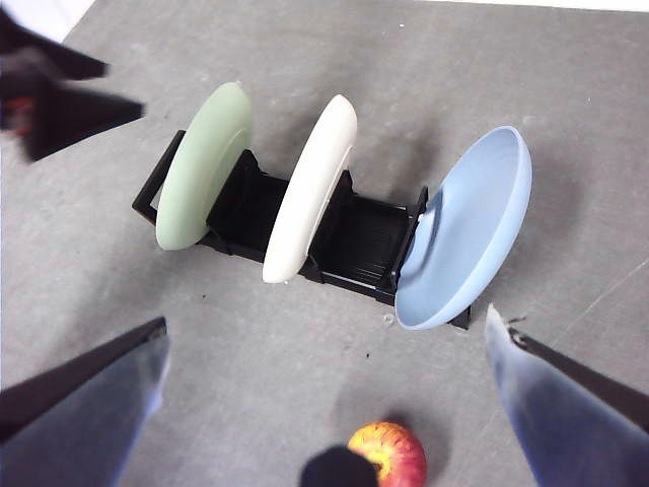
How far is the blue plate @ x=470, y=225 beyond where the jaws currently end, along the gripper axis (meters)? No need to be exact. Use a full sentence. The forward distance from the fingertips along the gripper's pointing direction to the blue plate @ x=470, y=225 is 0.28 m.
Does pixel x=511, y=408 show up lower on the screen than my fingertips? Yes.
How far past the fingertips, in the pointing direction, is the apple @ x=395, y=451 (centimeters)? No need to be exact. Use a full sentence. Along where the gripper points, the separation between its tips and the apple @ x=395, y=451 is 17 cm.
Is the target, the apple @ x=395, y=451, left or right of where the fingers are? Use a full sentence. Relative to the end effector, the apple @ x=395, y=451 falls on the right.
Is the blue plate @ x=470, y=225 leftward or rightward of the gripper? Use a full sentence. For alignment with the blue plate @ x=470, y=225, the direction of travel is right.
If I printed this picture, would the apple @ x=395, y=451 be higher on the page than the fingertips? No.
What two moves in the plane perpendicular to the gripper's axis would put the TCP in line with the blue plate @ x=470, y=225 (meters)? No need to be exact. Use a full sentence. Aligning the claw with the blue plate @ x=470, y=225 in the gripper's frame takes 0.13 m to the right and 0.07 m down.
